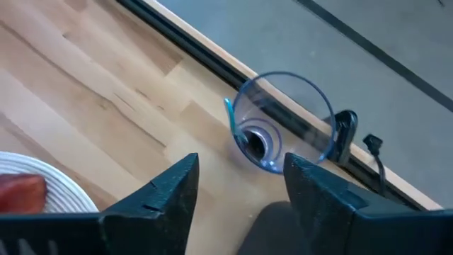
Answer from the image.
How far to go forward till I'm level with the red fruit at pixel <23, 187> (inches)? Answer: Counting only the direction the gripper points, the red fruit at pixel <23, 187> is ahead of the jaw tips by 4.7 in.
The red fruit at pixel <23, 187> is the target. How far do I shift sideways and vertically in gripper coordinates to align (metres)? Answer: The in-plane displacement from the gripper axis to the red fruit at pixel <23, 187> amounts to 0.239 m to the left and 0.096 m down.
